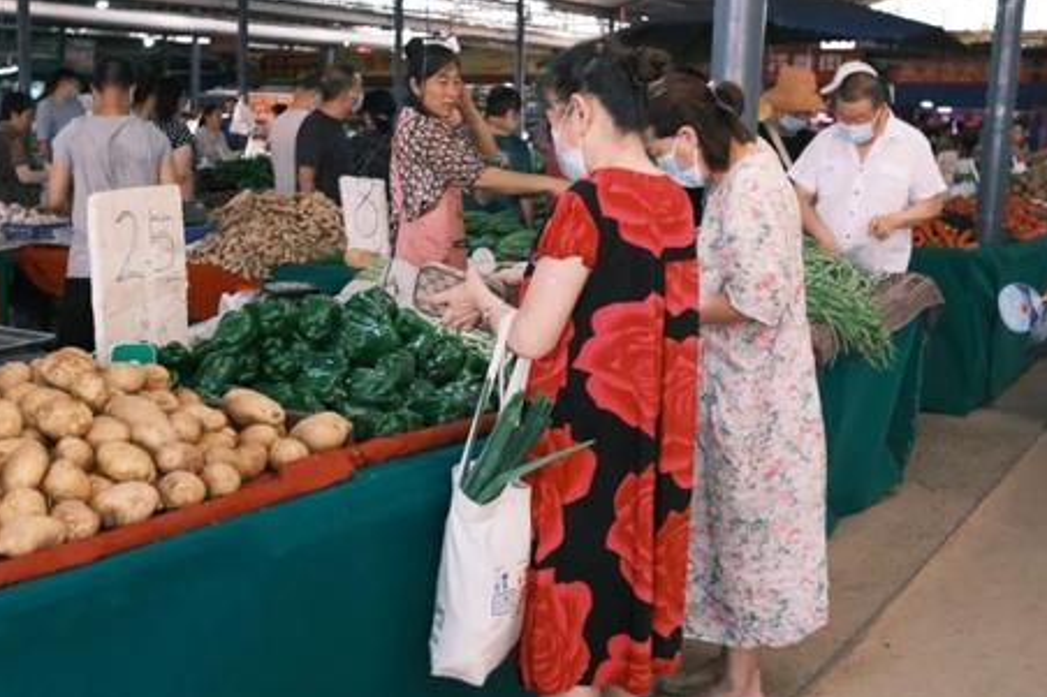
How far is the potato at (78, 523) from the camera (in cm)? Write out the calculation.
Edge pixels: (51, 515), (99, 515)
Real size ≈ 7.5 cm
Size in the image = 99 - 51 = 48 px
Focal length ≈ 1360 px
Distance from the camera = focal length * real size / size in the image = 1360 * 7.5 / 48 = 212.5 cm
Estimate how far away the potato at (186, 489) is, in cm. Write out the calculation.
Edge pixels: (158, 489), (207, 489)
Real size ≈ 8.3 cm
Size in the image = 207 - 158 = 49 px
Distance from the camera = focal length * real size / size in the image = 1360 * 8.3 / 49 = 230.4 cm
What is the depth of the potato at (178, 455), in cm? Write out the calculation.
Edge pixels: (154, 458), (201, 455)
Real size ≈ 8.3 cm
Size in the image = sqrt((201 - 154)^2 + (458 - 455)^2) = 47 px
Distance from the camera = focal length * real size / size in the image = 1360 * 8.3 / 47 = 240.2 cm
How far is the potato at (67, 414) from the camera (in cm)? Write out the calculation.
Edge pixels: (35, 417), (93, 417)
Real size ≈ 10.1 cm
Size in the image = 93 - 35 = 58 px
Distance from the camera = focal length * real size / size in the image = 1360 * 10.1 / 58 = 236.8 cm
